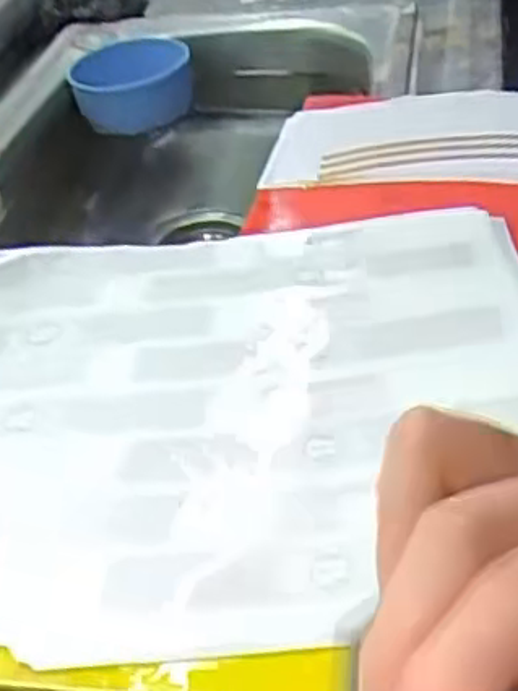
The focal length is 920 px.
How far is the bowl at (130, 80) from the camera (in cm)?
83.5
